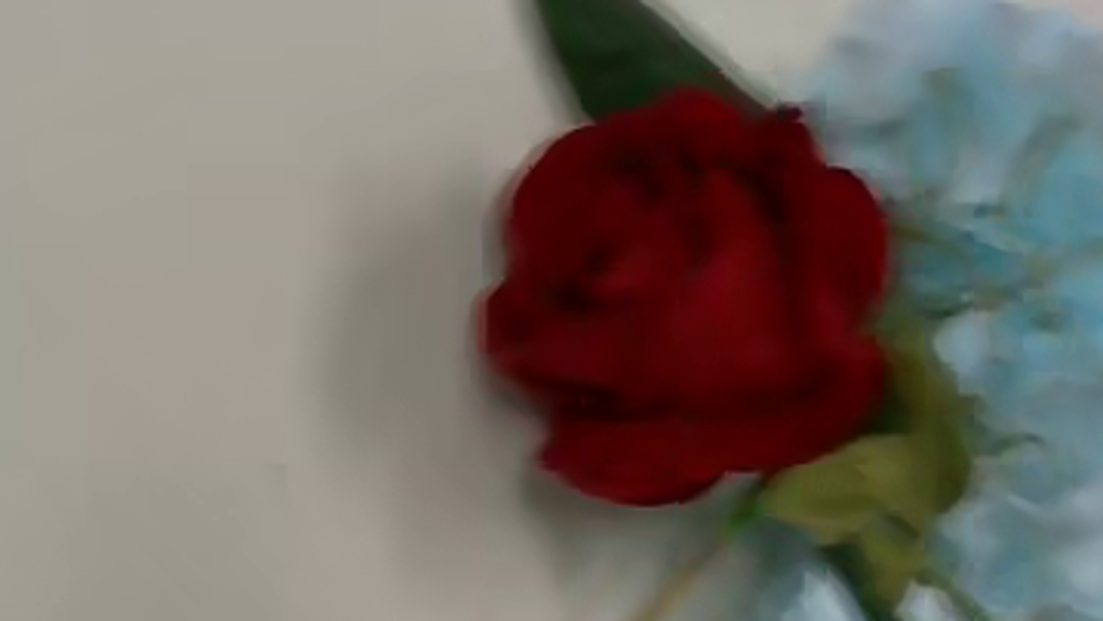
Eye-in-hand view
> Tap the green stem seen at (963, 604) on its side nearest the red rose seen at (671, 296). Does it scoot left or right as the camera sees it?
Right
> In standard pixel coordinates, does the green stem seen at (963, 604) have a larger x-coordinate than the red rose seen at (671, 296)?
Yes
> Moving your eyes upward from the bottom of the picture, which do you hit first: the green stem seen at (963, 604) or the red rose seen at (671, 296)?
The green stem
